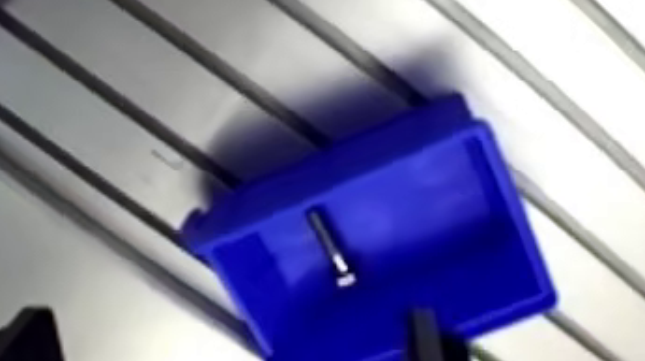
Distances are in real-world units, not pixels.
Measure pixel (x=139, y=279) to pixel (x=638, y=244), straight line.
About 30.0 cm
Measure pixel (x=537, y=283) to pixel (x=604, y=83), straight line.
About 11.6 cm
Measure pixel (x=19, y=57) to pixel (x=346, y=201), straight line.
About 20.8 cm
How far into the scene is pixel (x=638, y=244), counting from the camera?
About 39.6 cm
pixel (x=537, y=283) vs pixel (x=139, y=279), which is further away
Pixel (x=139, y=279)
